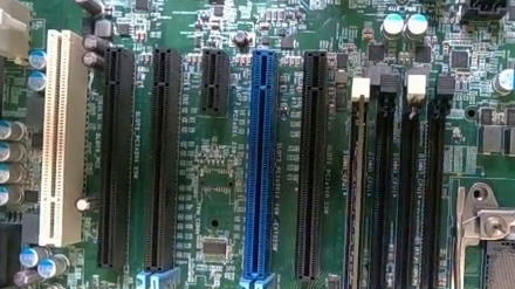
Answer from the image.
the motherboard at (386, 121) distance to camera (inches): 7
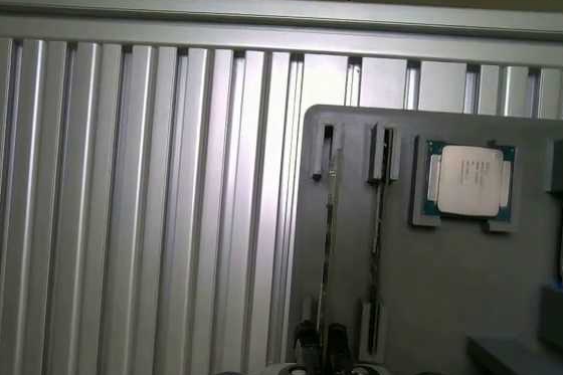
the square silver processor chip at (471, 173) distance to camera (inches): 10
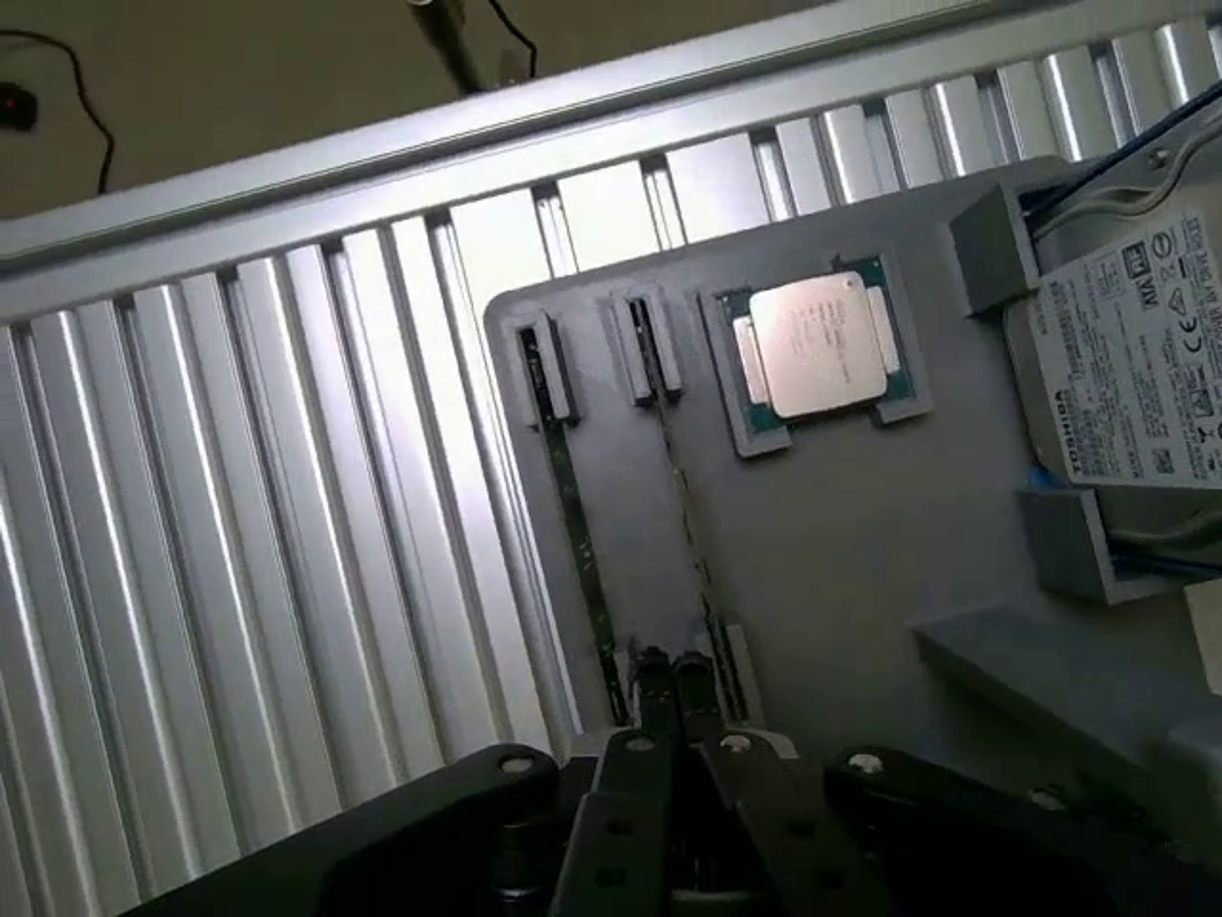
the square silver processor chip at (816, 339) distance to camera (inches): 9
